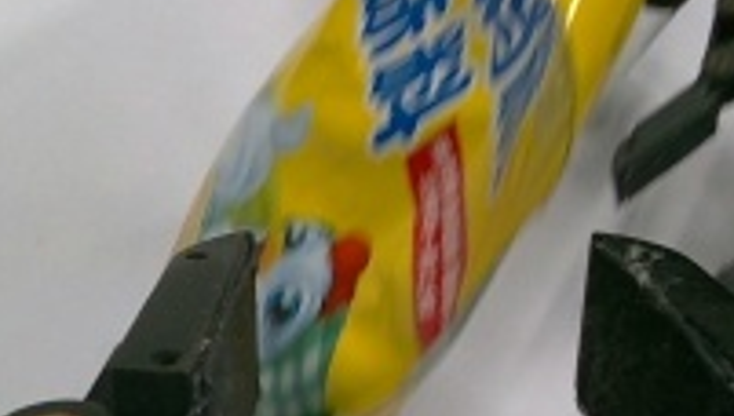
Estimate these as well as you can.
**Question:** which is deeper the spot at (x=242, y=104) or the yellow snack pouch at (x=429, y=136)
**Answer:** The spot at (x=242, y=104), it's more distant.

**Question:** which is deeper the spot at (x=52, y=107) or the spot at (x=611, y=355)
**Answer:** The spot at (x=52, y=107), it's more distant.

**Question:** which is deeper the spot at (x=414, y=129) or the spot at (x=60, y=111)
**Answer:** The spot at (x=60, y=111), it's more distant.

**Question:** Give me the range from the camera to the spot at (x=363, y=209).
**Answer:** Close to 16.5 cm.

